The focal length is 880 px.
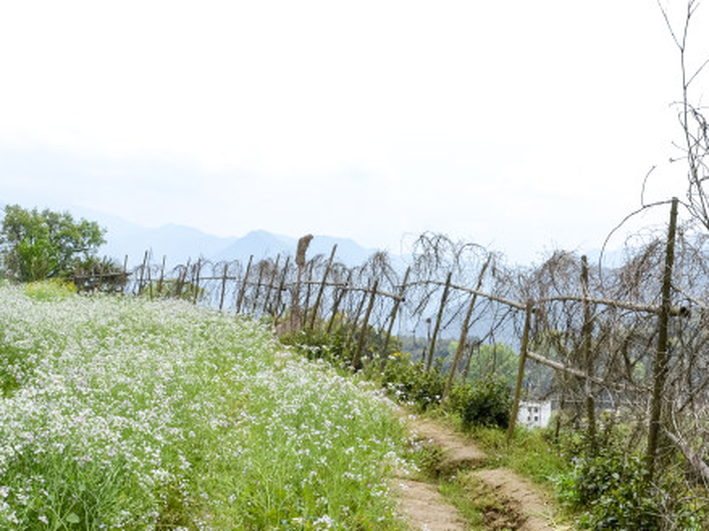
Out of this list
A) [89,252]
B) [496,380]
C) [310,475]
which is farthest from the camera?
[89,252]

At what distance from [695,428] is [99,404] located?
441 cm

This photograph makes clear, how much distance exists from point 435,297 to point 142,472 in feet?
27.9

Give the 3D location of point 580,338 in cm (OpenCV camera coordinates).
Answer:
(220, 71, 840)

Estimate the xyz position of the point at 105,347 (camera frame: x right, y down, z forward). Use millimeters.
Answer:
(-3105, 1036, 11576)

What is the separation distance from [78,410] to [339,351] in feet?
34.5

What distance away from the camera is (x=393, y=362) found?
46.9ft

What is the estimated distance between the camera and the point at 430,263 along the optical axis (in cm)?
1447

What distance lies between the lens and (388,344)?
16.1 metres

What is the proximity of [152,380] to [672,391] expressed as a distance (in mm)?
5028

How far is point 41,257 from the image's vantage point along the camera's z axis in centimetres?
3823

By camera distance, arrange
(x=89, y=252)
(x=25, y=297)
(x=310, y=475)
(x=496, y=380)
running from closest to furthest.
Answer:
(x=310, y=475)
(x=496, y=380)
(x=25, y=297)
(x=89, y=252)

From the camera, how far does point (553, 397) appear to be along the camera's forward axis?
9.59 metres

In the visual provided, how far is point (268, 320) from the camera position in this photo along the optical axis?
23085 millimetres

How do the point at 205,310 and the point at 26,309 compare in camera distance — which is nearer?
the point at 26,309

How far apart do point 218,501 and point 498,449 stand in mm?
4435

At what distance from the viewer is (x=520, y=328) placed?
1056cm

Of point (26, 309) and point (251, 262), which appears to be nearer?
point (26, 309)

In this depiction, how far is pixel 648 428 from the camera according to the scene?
6.39m

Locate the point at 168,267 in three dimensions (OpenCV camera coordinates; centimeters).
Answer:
(-716, 6, 3542)

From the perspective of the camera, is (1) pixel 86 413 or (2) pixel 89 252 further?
(2) pixel 89 252

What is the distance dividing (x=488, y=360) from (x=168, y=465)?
650 centimetres

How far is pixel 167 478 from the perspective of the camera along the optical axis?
18.8 ft
